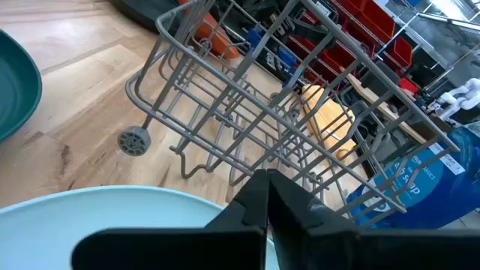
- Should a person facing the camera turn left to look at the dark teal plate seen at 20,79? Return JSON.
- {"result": "no"}
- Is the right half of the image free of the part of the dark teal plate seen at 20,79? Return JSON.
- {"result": "yes"}
